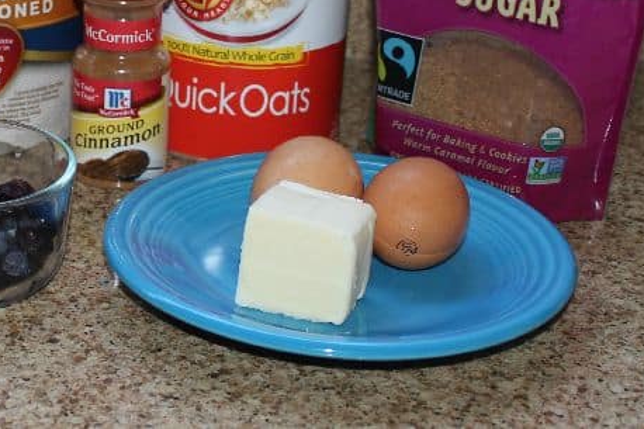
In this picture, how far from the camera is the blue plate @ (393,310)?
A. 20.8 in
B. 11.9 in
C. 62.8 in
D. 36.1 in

D

